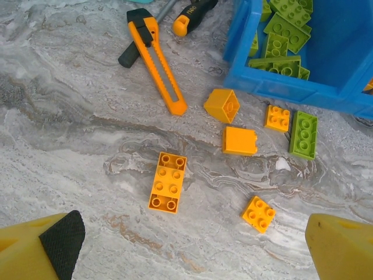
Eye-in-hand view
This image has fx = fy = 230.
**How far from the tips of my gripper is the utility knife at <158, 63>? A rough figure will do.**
Roughly 25 cm.

